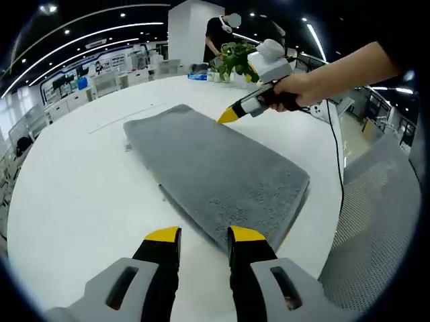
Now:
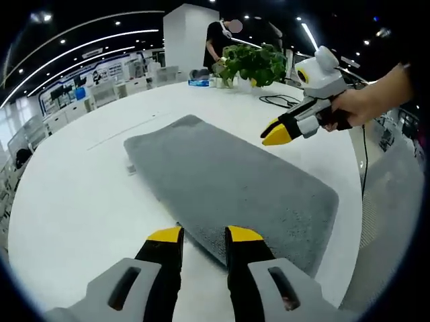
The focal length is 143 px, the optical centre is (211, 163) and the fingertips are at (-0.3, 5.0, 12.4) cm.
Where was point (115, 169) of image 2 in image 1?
[115, 148]
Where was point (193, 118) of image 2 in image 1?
[184, 107]
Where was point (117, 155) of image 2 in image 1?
[116, 137]
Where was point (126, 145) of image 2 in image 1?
[125, 127]
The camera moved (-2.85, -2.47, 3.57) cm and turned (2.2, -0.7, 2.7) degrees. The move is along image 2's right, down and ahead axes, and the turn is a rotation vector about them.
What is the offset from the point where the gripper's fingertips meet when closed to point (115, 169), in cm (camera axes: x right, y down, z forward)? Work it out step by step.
In image 1: (115, 148)
Lens distortion: too large to triangulate
Depth by eye ≈ 22.5 cm
Right of the camera ≈ -18.1 cm
Down from the camera ≈ 1.2 cm
Offset = (right, down, depth) − fingertips = (-18.1, 1.2, 22.5) − (-0.3, 5.0, 12.4) = (-17.8, -3.8, 10.1) cm
Between the fingers? no
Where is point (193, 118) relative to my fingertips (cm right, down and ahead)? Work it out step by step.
In image 1: (184, 107)
Lens distortion: small
Corrected for the turn = (184, 107) rotated by (-2.2, 0.7, -2.7) degrees = (184, 115)
Parallax in x = 184 − 193 = -9 px, too small to triangulate
Depth by eye ≈ 32.8 cm
Right of the camera ≈ -4.5 cm
Down from the camera ≈ -10.7 cm
Offset = (right, down, depth) − fingertips = (-4.5, -10.7, 32.8) − (-0.3, 5.0, 12.4) = (-4.2, -15.7, 20.4) cm
Between the fingers? no
